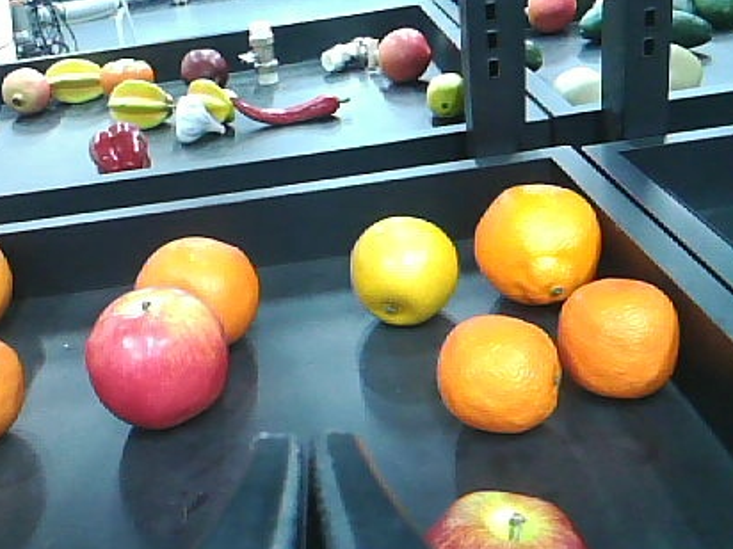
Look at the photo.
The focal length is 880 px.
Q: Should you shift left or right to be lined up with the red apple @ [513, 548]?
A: right
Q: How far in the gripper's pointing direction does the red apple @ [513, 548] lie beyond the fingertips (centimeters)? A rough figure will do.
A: 20
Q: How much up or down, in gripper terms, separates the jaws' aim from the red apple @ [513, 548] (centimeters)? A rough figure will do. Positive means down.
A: 16
